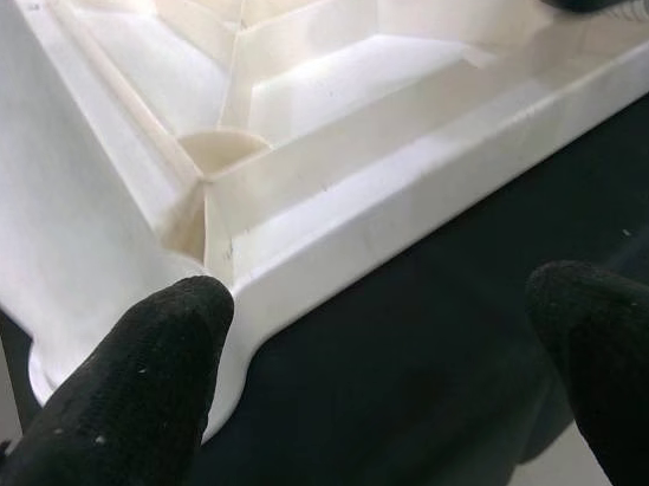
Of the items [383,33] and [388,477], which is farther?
[383,33]

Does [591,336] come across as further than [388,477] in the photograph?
No

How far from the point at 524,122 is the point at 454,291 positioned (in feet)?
0.28

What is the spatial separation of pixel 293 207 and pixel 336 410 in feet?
0.25

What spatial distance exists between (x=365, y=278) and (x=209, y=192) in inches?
2.79

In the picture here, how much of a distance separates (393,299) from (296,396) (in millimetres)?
52

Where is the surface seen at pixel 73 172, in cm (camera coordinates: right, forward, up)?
(-5.4, 10.6, 1.5)

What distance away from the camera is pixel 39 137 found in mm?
97

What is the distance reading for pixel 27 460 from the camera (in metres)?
0.06

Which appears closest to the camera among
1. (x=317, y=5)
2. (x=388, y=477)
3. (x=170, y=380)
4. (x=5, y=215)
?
(x=170, y=380)

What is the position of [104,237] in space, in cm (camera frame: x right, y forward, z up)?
(-5.2, 11.6, 0.1)

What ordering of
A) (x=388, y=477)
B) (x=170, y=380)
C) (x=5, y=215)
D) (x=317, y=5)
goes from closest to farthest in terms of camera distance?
1. (x=170, y=380)
2. (x=5, y=215)
3. (x=388, y=477)
4. (x=317, y=5)

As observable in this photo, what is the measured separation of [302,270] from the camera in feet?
0.58

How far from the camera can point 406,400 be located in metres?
0.17

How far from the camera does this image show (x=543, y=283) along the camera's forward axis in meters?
0.09

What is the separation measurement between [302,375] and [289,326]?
0.02m

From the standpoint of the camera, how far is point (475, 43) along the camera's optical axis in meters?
0.29

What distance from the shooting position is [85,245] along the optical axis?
0.11 m

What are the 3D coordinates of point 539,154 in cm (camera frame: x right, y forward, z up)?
(10.5, 22.8, 4.3)

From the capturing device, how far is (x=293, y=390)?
0.17 metres

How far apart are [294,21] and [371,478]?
255 millimetres

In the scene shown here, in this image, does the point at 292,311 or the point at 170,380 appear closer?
the point at 170,380

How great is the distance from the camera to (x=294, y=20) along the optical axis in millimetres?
294
